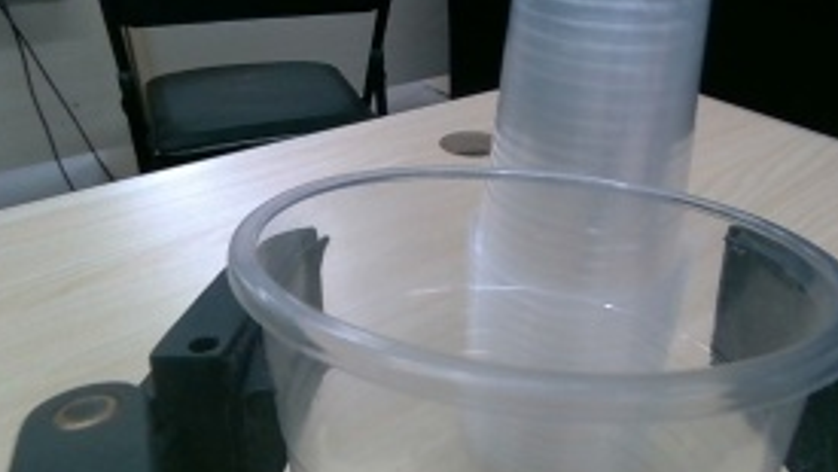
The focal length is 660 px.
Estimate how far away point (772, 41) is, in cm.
94.1
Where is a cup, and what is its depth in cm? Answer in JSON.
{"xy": [513, 467], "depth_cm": 5.9}
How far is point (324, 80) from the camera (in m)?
1.279
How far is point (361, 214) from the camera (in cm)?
11.4
